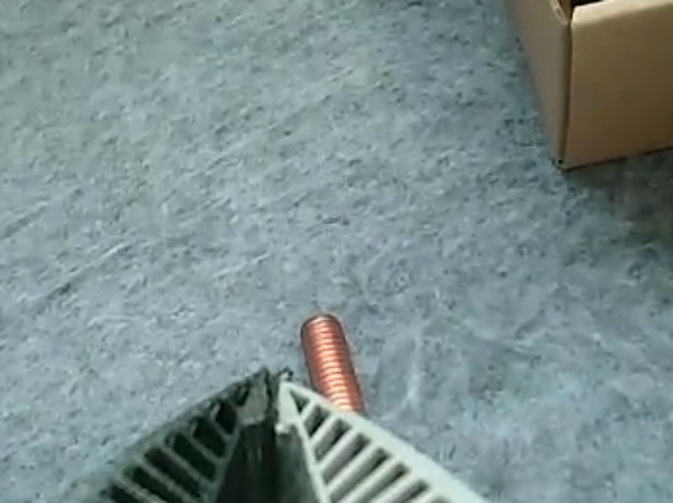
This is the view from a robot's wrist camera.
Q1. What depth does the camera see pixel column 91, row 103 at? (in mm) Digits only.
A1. 254

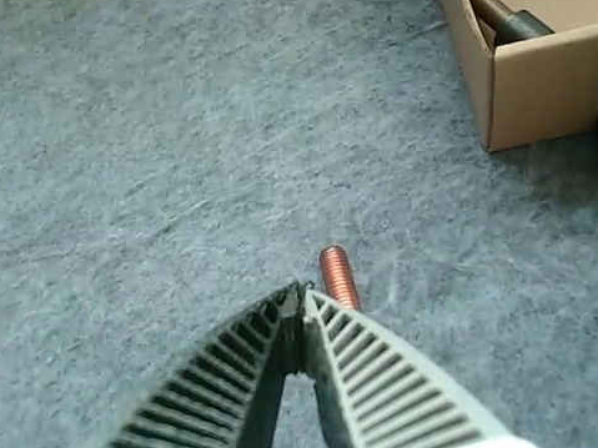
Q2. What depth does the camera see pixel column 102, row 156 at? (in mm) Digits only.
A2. 257

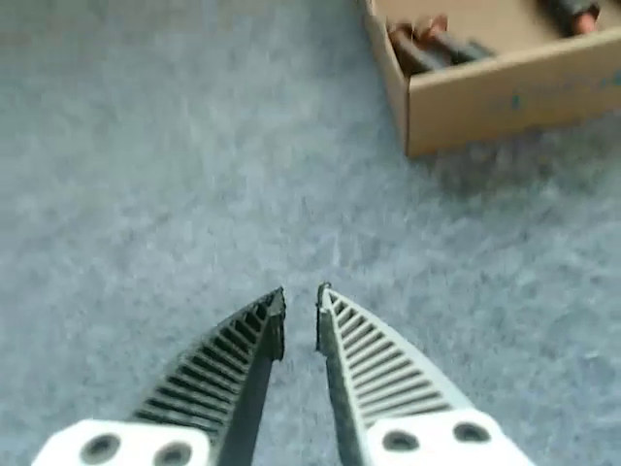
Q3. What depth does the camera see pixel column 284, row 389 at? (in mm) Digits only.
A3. 183

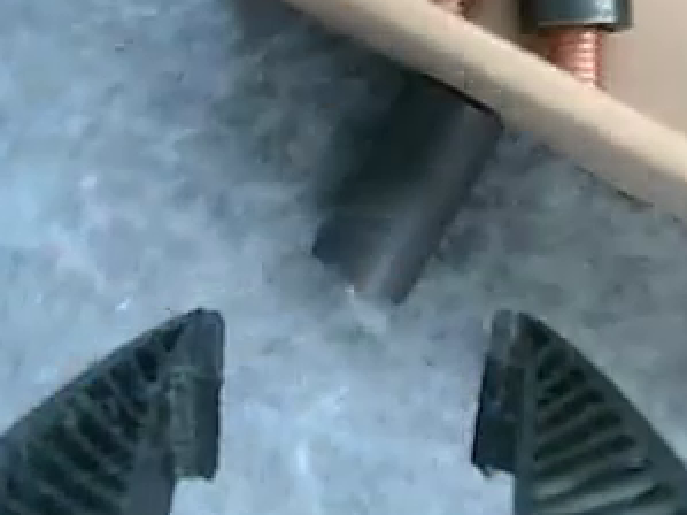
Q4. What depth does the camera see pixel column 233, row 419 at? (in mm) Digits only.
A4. 184

